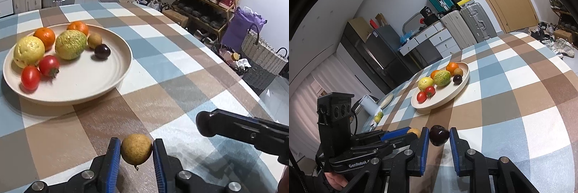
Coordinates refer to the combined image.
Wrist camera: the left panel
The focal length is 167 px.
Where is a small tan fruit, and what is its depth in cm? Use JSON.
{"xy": [136, 152], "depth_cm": 11.7}
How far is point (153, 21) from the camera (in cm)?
43.4
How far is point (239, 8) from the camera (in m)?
1.066
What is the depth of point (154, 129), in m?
0.196
